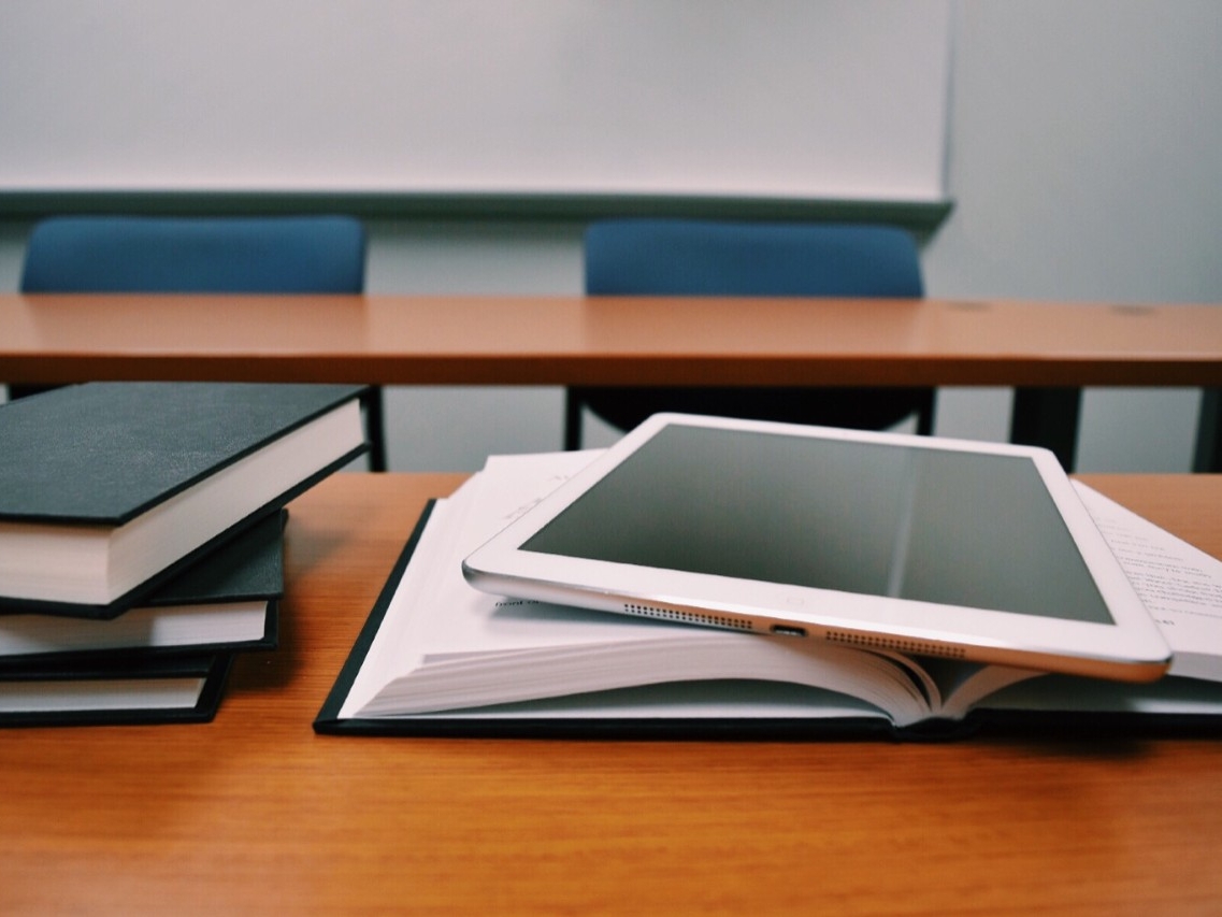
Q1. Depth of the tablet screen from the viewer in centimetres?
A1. 23.3

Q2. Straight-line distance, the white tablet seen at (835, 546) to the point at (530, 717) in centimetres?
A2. 7.2

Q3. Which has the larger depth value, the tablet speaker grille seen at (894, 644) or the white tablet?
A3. white tablet

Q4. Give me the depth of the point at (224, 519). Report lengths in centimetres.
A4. 22.6

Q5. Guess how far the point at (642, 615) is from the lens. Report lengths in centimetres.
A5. 20.2

